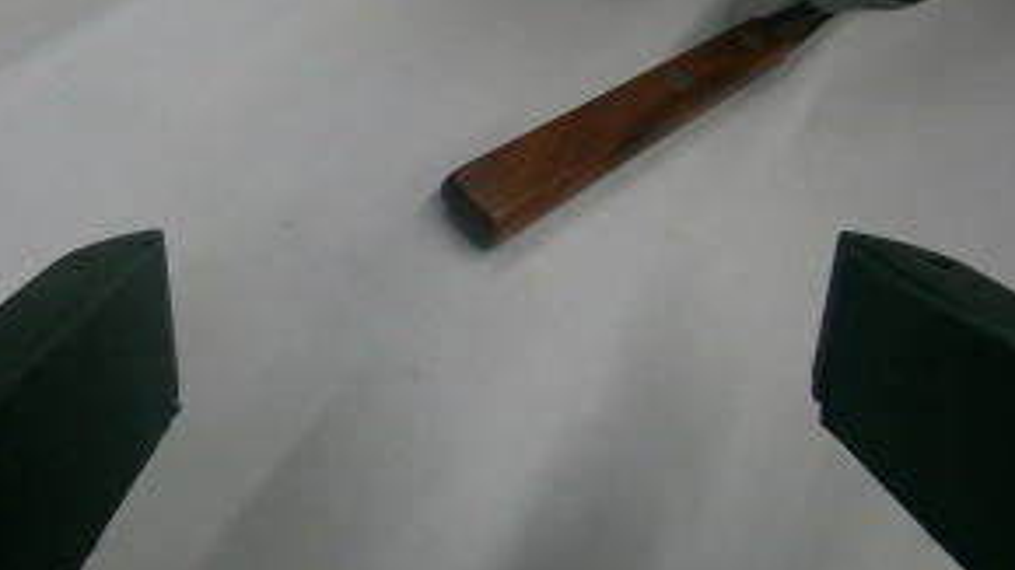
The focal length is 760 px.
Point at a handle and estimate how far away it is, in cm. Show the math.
Position in the image: (523, 176)
Endpoints: (624, 86), (653, 142)
Size in pixels = sqrt((653 - 624)^2 + (142 - 86)^2) = 63 px
Real size ≈ 1.4 cm
Depth = focal length * real size / size in pixels = 760 * 1.4 / 63 = 16.9 cm
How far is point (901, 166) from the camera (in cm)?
17.6
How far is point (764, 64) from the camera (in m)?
0.182
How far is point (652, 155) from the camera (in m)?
0.171
